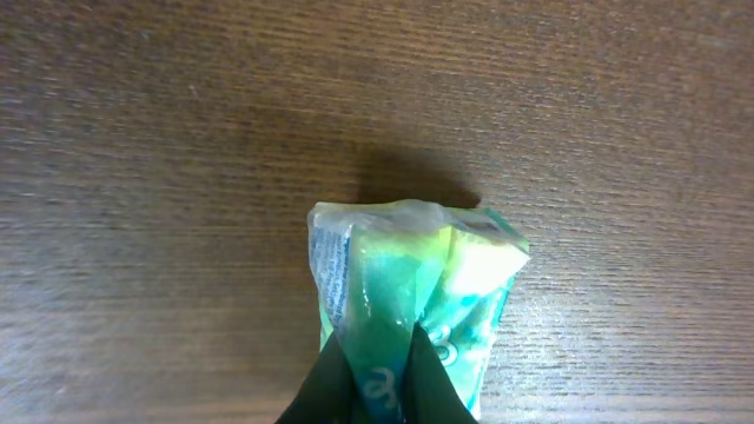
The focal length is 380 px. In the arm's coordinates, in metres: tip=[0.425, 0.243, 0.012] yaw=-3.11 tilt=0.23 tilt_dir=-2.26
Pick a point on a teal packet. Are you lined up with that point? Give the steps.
Teal packet: at (415, 260)
Where the gripper would land: (372, 351)
Gap right in the picture ~ 0.006 m
Gap up in the picture ~ 0.030 m
Picture right, in the arm's axes = (cos(yaw), sin(yaw)) = (cos(-3.11), sin(-3.11)) = (-1.000, -0.032)
Picture up, in the arm's axes = (-sin(yaw), cos(yaw)) = (0.032, -1.000)
Move = gap right * picture right + gap up * picture up = 0.006 * (-1.000, -0.032) + 0.030 * (0.032, -1.000) = (-0.005, -0.030) m
Goal = tip + move = (0.425, 0.243) + (-0.005, -0.030) = (0.420, 0.213) m
Length of the move = sqrt((-0.005)**2 + (-0.030)**2) = 0.030 m
Lined up (within 0.02 m)? 0.030 >= 0.02, so no
